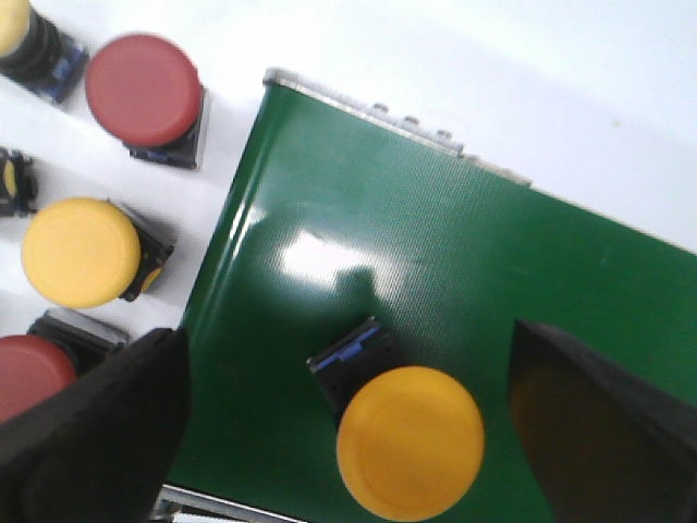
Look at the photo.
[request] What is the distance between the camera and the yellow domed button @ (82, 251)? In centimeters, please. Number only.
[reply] 18.5
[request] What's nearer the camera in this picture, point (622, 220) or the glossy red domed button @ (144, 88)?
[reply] glossy red domed button @ (144, 88)
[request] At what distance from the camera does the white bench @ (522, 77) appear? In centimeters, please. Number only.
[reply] 28.8
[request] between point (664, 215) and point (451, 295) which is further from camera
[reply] point (664, 215)
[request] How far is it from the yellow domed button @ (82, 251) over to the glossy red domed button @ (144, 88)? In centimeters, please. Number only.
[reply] 6.0
